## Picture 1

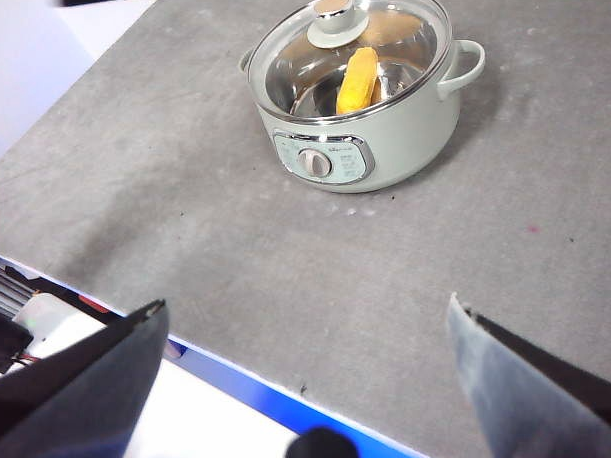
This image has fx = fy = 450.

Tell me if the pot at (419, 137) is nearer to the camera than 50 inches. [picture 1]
Yes
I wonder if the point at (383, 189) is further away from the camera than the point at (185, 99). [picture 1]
No
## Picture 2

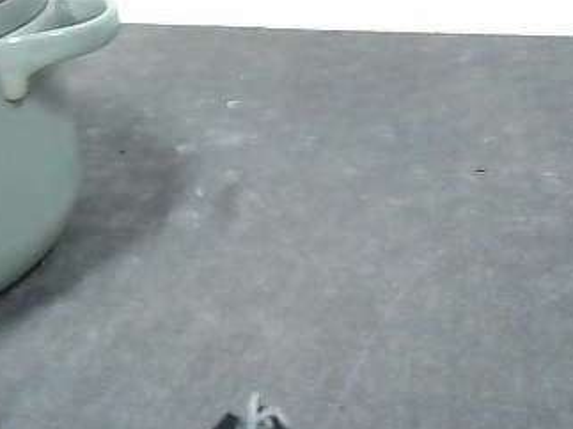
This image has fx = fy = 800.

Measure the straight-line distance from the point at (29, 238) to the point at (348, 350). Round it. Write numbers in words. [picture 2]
Six inches
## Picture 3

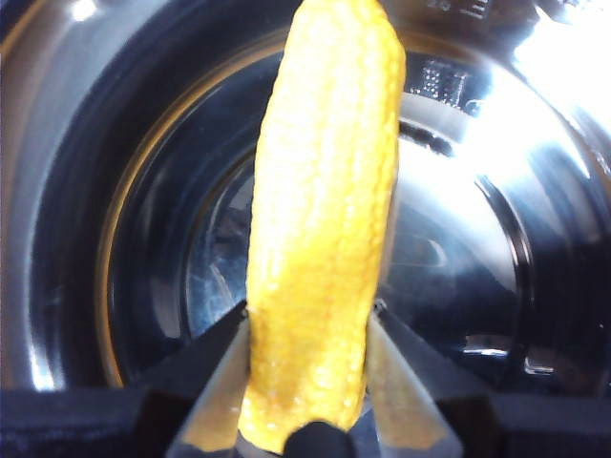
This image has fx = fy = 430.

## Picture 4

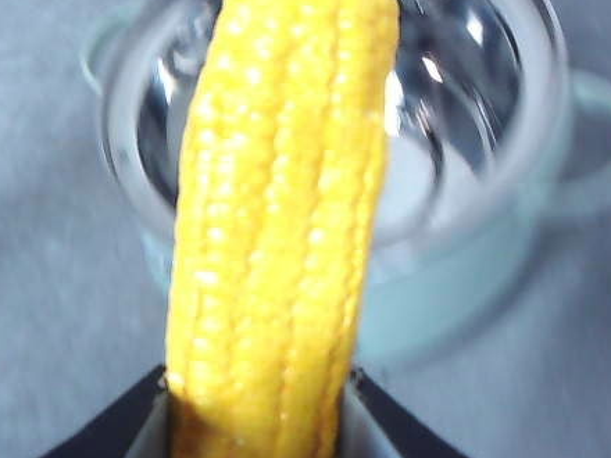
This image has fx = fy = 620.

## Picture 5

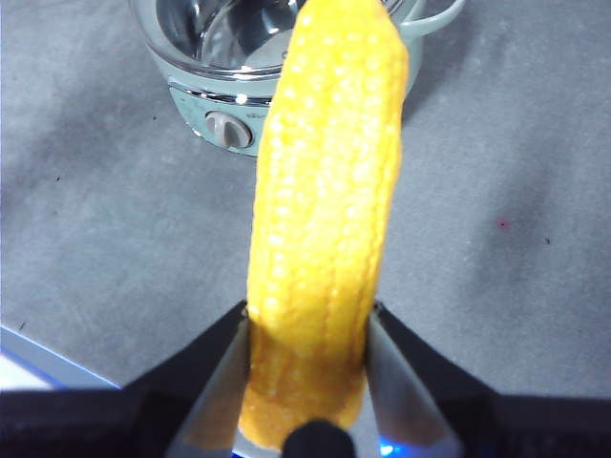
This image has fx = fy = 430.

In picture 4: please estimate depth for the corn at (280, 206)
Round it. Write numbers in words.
Four inches
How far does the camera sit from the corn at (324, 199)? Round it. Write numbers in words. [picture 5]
Four inches
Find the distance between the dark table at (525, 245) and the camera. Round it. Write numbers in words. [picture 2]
Sixteen inches
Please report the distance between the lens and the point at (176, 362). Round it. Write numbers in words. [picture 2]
Thirteen inches
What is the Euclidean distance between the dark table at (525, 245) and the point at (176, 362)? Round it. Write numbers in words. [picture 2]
Eight inches
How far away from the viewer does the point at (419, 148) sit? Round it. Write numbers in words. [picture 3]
Seven inches
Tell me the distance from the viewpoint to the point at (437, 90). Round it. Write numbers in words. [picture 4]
Fifteen inches
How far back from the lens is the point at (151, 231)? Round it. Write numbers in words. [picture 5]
Seventeen inches
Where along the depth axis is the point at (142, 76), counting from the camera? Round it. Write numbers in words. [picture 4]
Fourteen inches
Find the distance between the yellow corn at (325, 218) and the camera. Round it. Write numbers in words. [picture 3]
Four inches
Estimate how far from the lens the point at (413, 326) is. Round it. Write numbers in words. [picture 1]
Eighteen inches
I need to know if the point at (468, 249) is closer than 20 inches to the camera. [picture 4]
Yes
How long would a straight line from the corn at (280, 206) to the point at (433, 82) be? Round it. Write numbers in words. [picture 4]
Twelve inches
